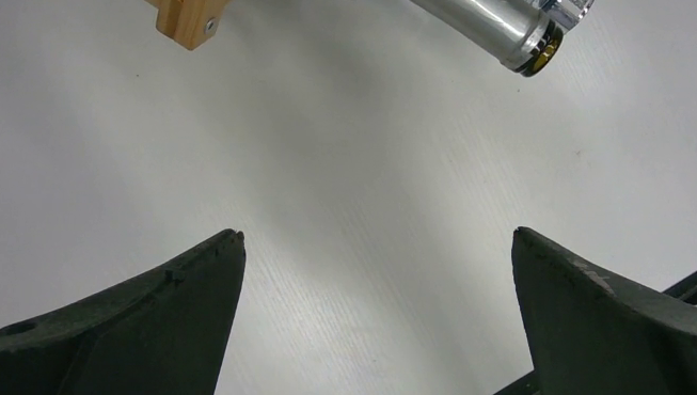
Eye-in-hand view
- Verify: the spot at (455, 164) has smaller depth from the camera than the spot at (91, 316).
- Nope
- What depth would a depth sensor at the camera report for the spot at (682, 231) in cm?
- 37.8 centimetres
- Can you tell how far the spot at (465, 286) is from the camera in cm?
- 36.6 centimetres
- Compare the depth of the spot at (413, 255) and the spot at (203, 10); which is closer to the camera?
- The spot at (203, 10)
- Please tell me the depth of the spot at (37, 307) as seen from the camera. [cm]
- 34.3 centimetres
